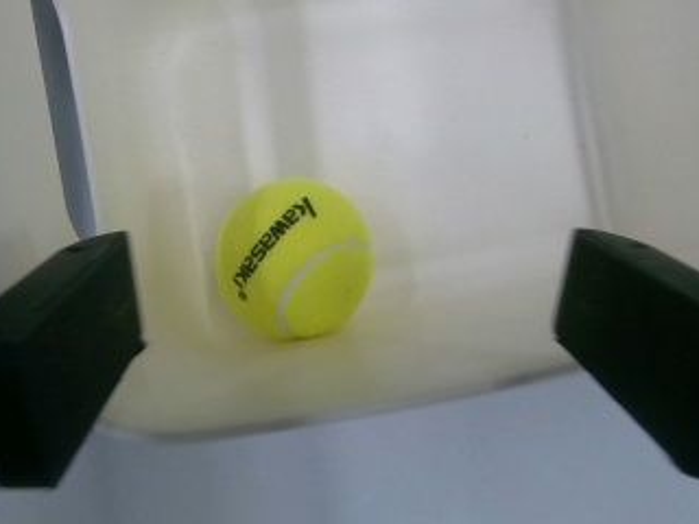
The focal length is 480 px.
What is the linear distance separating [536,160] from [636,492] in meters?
0.184

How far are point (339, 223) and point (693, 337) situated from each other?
0.141 metres

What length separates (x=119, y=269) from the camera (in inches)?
3.23

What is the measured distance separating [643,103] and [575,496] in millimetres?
204

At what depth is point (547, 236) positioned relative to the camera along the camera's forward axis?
0.841 ft

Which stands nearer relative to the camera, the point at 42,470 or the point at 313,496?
the point at 42,470

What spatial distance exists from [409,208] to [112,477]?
0.199 metres

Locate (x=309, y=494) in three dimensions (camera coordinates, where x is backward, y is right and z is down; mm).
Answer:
(-236, -20, 116)

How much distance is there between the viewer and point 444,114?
25.7 cm

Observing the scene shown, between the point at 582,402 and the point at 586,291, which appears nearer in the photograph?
the point at 586,291

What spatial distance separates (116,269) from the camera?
82 millimetres

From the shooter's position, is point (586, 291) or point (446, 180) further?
point (446, 180)

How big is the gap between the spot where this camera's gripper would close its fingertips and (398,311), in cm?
12.6

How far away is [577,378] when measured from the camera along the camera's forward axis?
0.855 feet

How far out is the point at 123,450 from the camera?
0.733 feet

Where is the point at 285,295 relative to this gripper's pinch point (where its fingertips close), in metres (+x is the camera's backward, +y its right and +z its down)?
(-0.082, -0.027, 0.007)

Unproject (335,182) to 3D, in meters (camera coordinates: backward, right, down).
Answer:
(-0.245, -0.008, -0.041)

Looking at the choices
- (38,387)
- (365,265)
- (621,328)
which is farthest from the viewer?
(365,265)

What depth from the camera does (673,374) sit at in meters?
0.077

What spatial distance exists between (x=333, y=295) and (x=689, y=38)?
0.199 meters

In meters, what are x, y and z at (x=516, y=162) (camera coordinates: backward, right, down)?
(-0.260, 0.088, -0.053)

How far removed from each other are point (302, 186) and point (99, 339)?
0.440 ft

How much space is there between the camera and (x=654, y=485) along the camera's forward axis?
263mm

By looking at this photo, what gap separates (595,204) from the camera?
0.868 feet

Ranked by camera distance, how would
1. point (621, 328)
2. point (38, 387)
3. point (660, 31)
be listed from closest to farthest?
1. point (38, 387)
2. point (621, 328)
3. point (660, 31)

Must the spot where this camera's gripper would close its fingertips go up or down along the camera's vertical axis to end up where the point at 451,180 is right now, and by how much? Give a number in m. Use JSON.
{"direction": "up", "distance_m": 0.049}

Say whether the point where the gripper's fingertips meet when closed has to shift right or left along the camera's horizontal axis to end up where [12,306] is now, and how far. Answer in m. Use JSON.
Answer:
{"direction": "left", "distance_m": 0.048}
